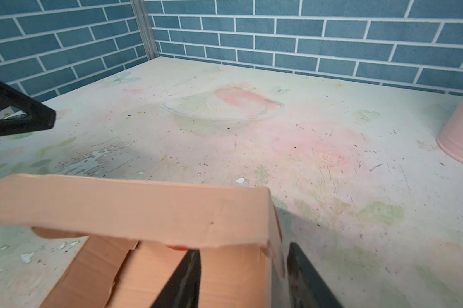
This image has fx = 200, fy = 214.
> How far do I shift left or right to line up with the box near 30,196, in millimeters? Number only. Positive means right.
-97
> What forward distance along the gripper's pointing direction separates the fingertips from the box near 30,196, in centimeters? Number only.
1.1
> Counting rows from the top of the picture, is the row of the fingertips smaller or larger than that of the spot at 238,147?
larger
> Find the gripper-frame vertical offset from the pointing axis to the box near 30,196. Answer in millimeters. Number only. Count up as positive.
25
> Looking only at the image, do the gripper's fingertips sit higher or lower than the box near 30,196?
lower
